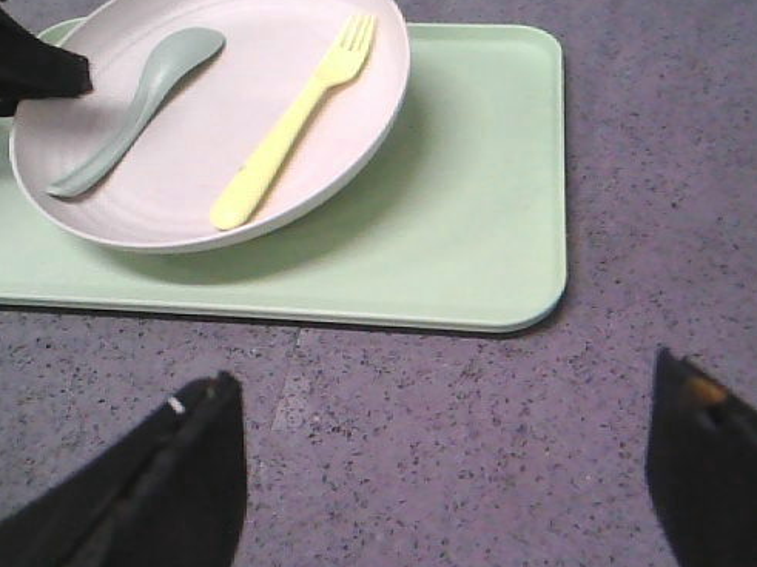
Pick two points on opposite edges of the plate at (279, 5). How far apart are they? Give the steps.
Actual span ≈ 22.6 cm
Edges: (14, 173), (406, 35)
Span in the image = √((406 - 14)² + (173 - 35)²) = 416 px
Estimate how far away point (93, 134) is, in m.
0.463
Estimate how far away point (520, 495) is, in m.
0.306
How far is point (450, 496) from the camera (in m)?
0.307
